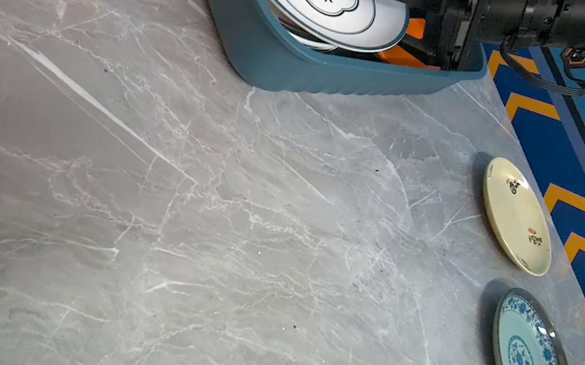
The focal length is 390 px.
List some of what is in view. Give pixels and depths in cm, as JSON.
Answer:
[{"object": "cream plate", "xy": [515, 214], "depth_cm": 56.4}]

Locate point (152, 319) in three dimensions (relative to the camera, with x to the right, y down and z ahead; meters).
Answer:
(-0.082, 0.074, 0.217)

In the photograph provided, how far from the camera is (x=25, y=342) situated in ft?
0.581

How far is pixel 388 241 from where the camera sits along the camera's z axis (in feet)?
1.224

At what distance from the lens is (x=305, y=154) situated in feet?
1.122

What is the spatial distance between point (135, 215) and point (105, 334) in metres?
0.065

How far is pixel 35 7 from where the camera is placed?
0.232 m

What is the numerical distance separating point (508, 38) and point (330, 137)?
0.557 feet

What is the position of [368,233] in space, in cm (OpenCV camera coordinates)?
(6.8, 4.4, 36.0)

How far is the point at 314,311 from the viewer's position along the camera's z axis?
11.49 inches

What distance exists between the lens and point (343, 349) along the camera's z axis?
11.74 inches

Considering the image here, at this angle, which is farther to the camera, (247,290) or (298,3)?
(298,3)

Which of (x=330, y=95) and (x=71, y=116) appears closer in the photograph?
(x=71, y=116)

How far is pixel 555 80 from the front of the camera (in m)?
0.692

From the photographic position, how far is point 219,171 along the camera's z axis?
0.915ft

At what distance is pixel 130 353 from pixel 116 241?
5.9cm

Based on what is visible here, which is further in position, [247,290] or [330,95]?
[330,95]

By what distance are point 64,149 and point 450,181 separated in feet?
1.380
